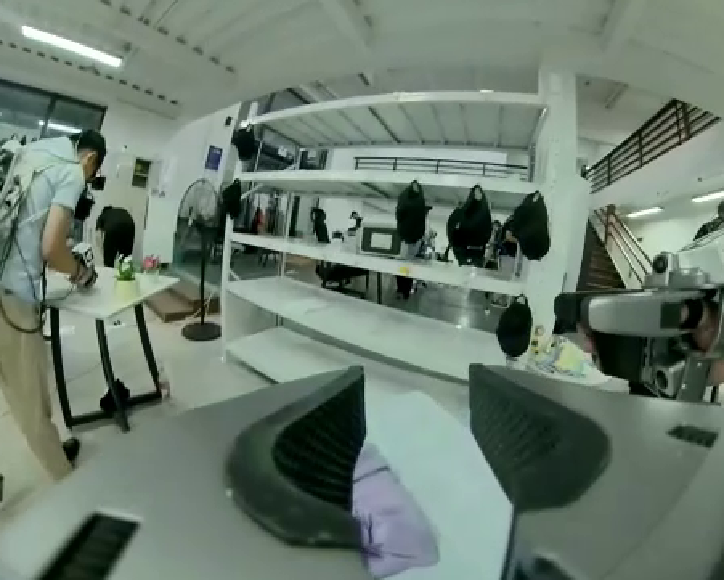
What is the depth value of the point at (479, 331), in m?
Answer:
1.459 m
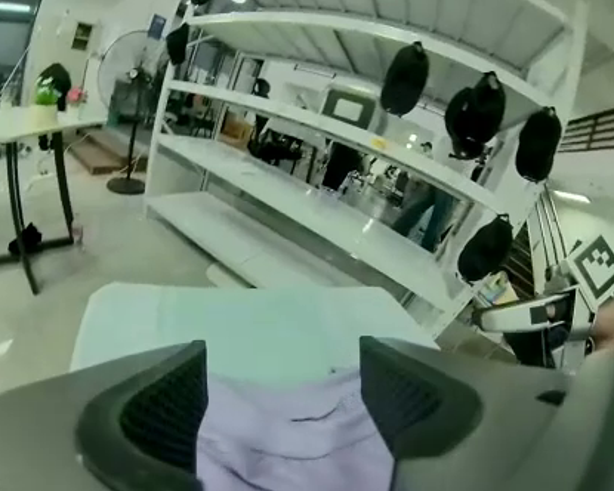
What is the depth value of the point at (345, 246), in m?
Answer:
0.931 m
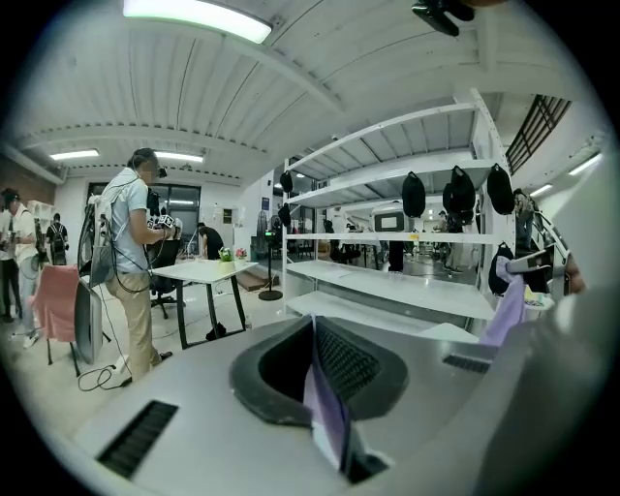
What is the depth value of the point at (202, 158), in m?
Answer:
2.122 m
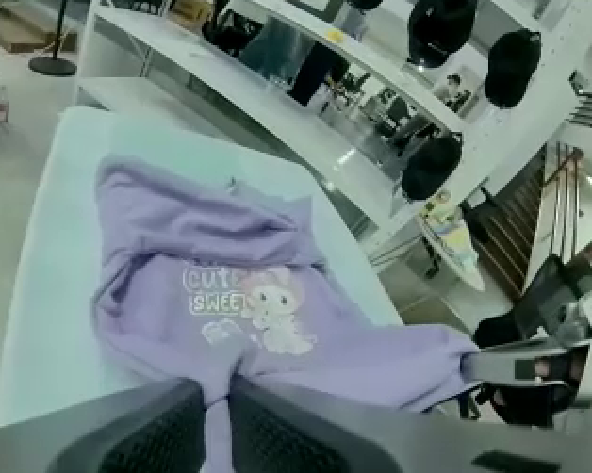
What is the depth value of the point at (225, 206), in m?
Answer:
0.373 m
